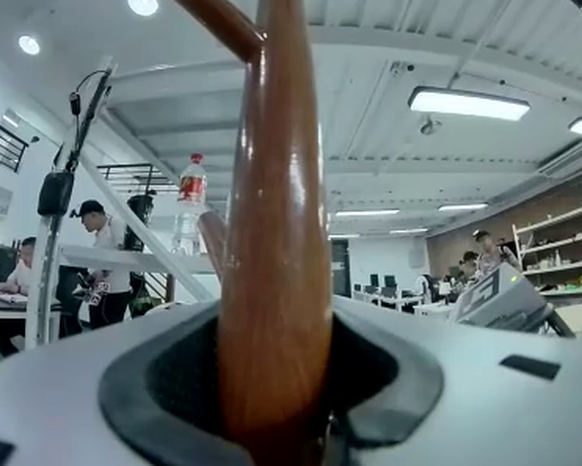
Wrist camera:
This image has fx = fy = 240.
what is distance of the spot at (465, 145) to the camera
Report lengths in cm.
288.6 cm

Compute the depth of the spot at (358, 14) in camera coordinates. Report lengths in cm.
111.5 cm

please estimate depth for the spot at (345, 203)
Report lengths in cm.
464.9 cm

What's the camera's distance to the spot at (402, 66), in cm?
155.7 cm

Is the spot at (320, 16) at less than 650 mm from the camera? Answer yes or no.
no

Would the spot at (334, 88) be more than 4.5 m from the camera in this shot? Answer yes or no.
no

